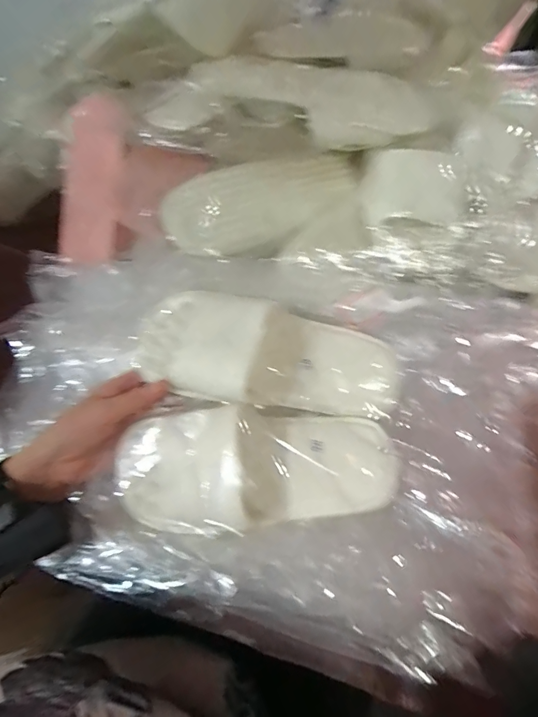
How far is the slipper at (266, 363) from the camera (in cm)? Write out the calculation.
Edge pixels: (138, 334), (399, 373)
Real size across the view: about 23.4 cm
Apparent size = sqrt((399 - 138)^2 + (373 - 334)^2) = 264 px
Focal length: about 400 px
Depth = focal length * real size / apparent size = 400 * 23.4 / 264 = 35.5 cm
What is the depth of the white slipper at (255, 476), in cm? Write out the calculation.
Edge pixels: (115, 476), (398, 458)
Real size across the view: about 24.1 cm
Apparent size = sqrt((398 - 115)^2 + (476 - 458)^2) = 284 px
Depth = focal length * real size / apparent size = 400 * 24.1 / 284 = 33.9 cm
